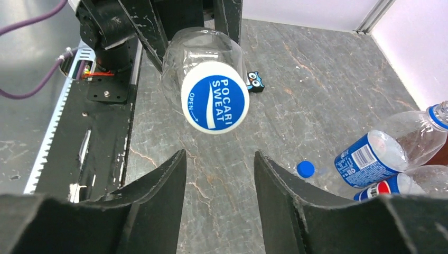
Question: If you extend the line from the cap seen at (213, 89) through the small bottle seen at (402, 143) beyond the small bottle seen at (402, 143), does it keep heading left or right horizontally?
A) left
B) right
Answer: B

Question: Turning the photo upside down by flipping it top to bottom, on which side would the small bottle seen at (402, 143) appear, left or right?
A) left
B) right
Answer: B

